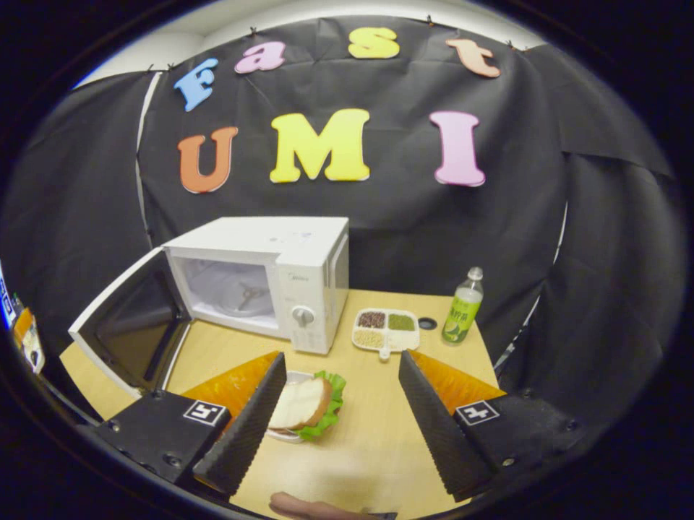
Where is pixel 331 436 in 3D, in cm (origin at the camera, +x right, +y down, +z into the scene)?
(-2.0, 32.1, 26.4)

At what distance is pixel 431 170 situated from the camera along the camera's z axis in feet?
2.077

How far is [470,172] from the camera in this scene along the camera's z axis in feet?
1.975

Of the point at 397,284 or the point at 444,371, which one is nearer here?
the point at 444,371

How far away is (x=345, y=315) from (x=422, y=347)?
8.97 inches

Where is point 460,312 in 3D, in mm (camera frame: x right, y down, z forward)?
(240, 124, 435)

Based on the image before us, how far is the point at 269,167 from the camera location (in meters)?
0.711

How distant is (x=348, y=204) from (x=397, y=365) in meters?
0.547

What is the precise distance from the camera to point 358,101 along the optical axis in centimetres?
58.8

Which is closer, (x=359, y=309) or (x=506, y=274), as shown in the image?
(x=359, y=309)

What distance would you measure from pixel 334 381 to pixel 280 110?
2.914 feet

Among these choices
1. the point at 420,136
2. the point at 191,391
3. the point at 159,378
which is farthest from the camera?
the point at 420,136

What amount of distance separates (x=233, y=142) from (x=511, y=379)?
4.704 ft

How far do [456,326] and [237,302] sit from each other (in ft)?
1.840

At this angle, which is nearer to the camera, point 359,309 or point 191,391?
point 191,391

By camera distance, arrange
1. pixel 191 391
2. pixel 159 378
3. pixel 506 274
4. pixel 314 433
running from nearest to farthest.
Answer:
pixel 191 391, pixel 314 433, pixel 159 378, pixel 506 274

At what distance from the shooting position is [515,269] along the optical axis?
0.712 meters

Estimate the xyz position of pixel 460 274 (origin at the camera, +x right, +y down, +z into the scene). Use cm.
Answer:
(40.9, 5.8, 75.5)

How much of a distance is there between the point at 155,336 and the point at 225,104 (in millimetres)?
930

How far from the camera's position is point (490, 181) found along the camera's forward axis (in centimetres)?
61.1

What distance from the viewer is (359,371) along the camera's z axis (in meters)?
0.417

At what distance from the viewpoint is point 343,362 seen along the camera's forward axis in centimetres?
44.4

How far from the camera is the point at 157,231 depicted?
0.837m
